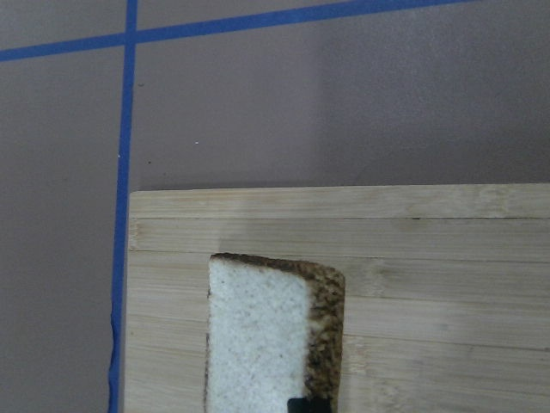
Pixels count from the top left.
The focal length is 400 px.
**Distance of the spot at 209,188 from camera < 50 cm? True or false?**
true

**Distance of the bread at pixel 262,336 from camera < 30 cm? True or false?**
true

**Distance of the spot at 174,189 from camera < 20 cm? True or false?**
false

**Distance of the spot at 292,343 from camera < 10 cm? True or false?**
false

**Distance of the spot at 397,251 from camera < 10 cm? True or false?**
false

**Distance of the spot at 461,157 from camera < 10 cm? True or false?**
false

